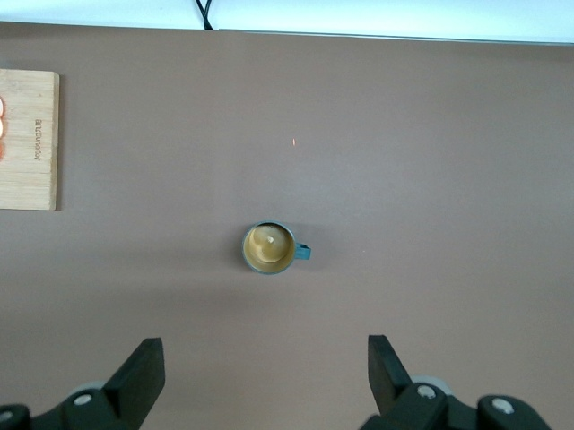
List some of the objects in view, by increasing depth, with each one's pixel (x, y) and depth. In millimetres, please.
1. wooden cutting board: [29, 99], 587 mm
2. blue mug: [268, 246], 615 mm

